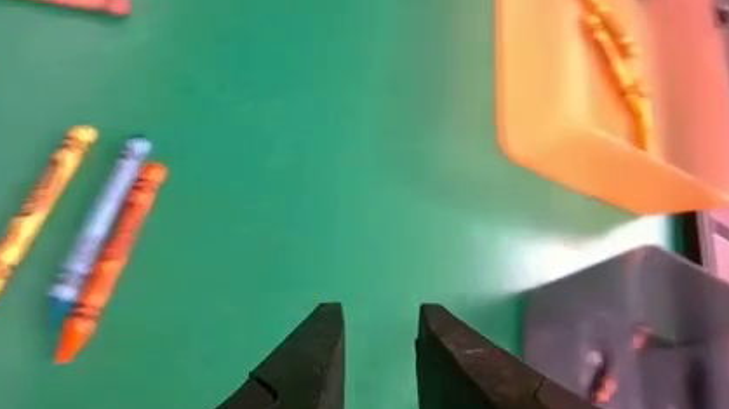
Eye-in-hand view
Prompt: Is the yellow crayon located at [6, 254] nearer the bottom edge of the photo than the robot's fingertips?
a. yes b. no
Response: b

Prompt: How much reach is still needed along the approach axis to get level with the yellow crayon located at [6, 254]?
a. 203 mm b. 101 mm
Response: b

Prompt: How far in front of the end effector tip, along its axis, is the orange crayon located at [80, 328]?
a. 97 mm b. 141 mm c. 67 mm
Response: a

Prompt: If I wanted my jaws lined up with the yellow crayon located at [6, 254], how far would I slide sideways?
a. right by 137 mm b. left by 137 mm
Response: b

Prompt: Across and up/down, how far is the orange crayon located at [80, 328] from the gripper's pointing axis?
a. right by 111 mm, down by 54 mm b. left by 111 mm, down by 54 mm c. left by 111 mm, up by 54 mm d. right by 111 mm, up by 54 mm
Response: b

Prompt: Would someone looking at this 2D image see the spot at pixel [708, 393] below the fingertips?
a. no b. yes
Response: b

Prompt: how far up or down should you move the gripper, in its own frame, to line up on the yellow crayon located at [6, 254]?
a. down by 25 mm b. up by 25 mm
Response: a

